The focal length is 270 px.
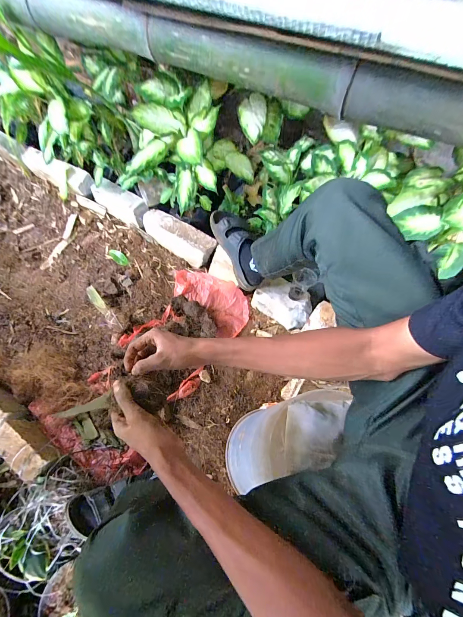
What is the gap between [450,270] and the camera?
745 millimetres

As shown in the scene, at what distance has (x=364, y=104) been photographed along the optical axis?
42.6 cm

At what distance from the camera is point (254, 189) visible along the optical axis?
1137mm

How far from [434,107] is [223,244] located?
0.610m

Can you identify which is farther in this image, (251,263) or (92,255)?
(92,255)

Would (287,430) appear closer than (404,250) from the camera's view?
No

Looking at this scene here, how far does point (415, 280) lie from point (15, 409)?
3.373ft

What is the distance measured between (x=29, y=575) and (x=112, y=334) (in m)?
0.678

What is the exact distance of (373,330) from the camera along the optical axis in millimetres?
401

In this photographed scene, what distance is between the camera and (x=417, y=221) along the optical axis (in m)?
0.734

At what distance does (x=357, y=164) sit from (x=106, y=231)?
0.924m

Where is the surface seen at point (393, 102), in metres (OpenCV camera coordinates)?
(0.193, -0.247, 0.406)

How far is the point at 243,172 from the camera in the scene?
937 mm

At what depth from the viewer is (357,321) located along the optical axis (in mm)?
458

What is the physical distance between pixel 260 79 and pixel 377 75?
0.164 meters

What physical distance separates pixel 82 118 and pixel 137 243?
0.429 meters

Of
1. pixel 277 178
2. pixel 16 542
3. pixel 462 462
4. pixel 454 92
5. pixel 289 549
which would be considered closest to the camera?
pixel 462 462

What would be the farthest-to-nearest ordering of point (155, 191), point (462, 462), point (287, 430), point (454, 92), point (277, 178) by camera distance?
point (155, 191) → point (277, 178) → point (287, 430) → point (454, 92) → point (462, 462)

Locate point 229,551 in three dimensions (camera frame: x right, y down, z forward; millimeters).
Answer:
(-4, 258, 258)

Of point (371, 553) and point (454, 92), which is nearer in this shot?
point (371, 553)

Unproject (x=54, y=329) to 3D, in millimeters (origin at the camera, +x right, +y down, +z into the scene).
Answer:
(-673, 87, 950)

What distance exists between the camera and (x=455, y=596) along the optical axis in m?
0.204

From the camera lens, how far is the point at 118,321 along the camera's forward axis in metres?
0.933
